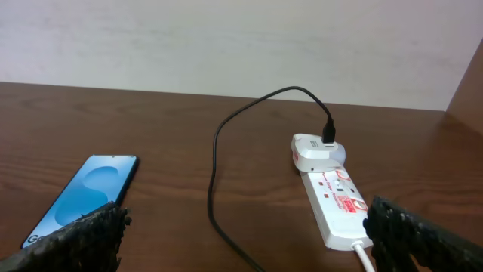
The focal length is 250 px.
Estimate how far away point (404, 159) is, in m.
0.434
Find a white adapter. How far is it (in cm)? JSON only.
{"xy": [317, 152], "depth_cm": 33.0}
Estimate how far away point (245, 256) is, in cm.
25.8
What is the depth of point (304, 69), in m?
0.577
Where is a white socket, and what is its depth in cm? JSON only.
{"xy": [336, 199], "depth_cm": 30.1}
